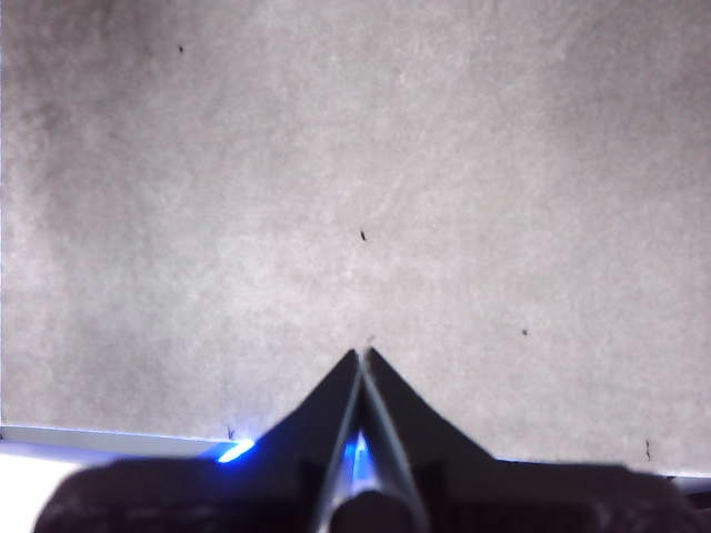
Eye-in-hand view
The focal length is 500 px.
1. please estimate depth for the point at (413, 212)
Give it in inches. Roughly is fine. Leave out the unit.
11
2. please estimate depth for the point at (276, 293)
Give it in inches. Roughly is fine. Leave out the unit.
13
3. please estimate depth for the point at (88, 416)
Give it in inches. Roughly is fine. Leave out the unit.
15
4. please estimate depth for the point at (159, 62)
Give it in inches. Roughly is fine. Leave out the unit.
13
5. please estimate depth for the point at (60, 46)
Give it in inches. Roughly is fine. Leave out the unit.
14
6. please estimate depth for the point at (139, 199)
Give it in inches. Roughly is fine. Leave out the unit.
14
